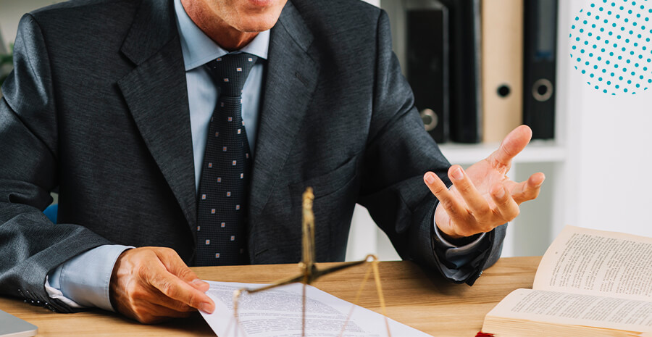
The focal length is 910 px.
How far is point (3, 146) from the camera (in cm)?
117.5
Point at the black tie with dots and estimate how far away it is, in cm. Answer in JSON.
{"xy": [225, 169], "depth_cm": 125.3}
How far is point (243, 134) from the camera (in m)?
1.263
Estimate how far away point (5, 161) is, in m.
1.172
